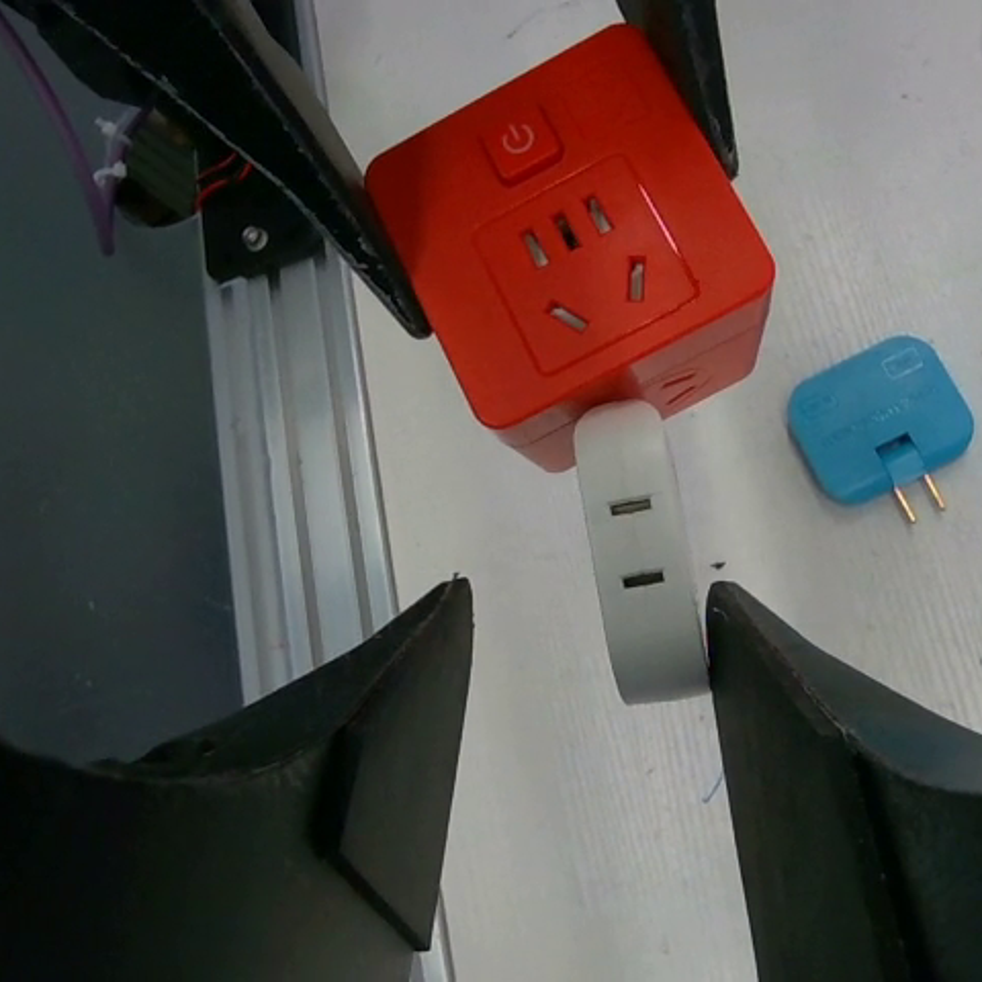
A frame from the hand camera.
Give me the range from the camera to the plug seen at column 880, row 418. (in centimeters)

about 32.7 centimeters

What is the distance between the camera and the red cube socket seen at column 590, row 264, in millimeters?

about 143 millimeters

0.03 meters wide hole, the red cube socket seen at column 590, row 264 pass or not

no

